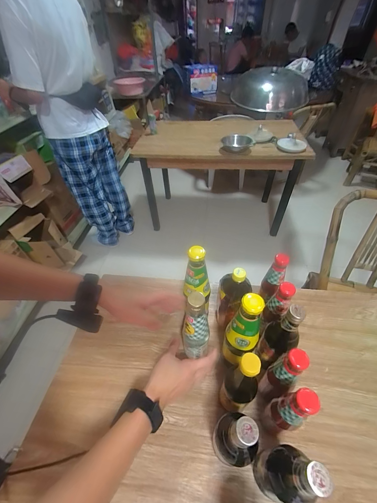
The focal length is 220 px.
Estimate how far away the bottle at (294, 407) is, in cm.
39.4
